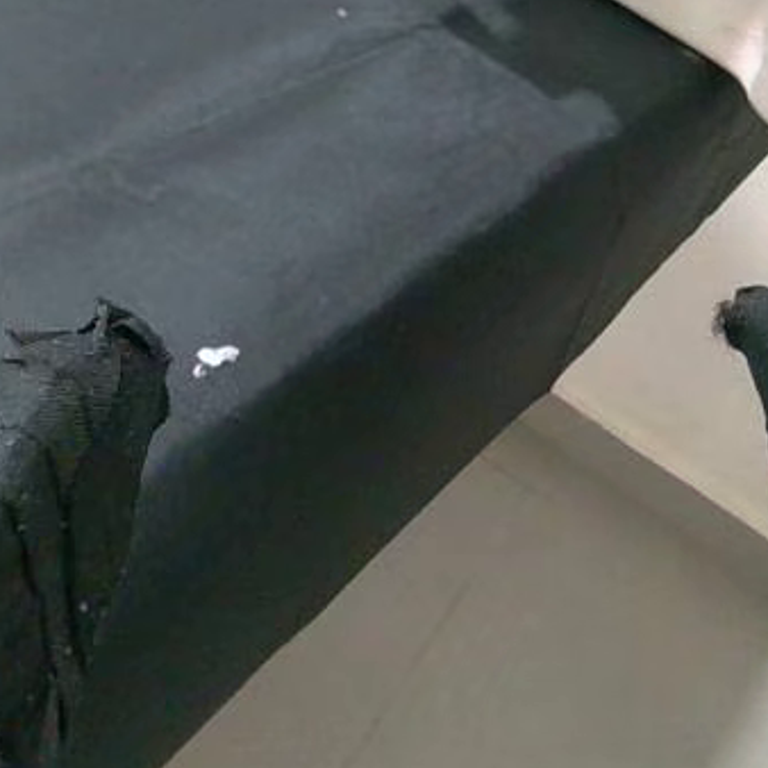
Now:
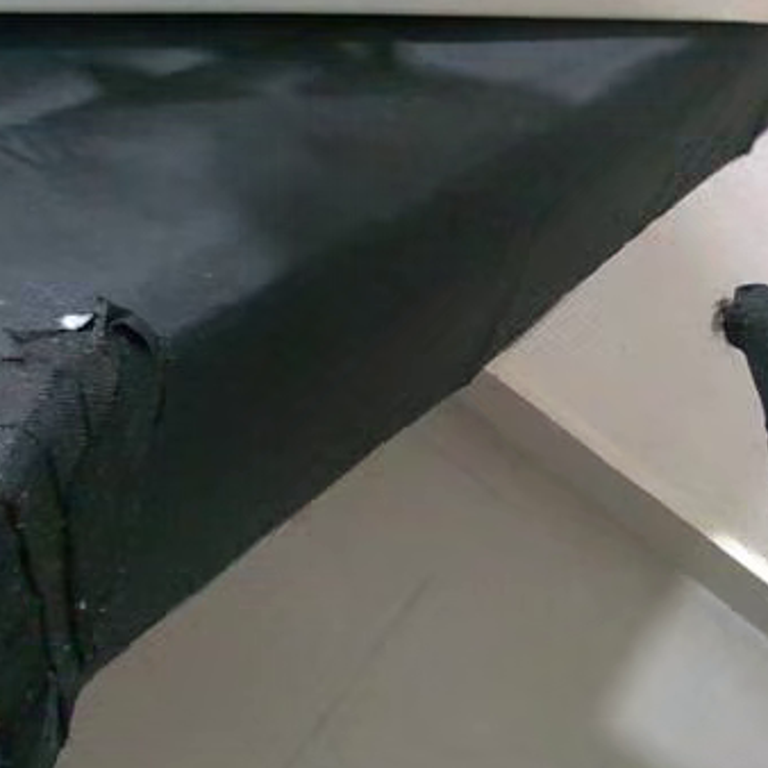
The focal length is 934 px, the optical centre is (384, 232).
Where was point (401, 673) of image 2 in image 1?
[451, 676]
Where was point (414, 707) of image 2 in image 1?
[466, 709]
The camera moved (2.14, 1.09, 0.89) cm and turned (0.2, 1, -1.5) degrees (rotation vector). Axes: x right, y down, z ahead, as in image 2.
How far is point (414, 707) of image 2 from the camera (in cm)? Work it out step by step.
Match in image 1: (466, 709)
Lens distortion: small
Without the rotation = (466, 709) rotated by (-0.2, -1, 1.5) degrees = (437, 714)
Parallax in x = 437 - 414 = 23 px
Pixels from centre = 437 - 384 = 53 px
Depth = (focal length · move right - pixels from centre · move ahead) / parallax = (934 · 2.14 - 53 · 0.89) / 23 = (1998.76 - 47.17) / 23 = 1951.59 / 23 = 84.9 cm
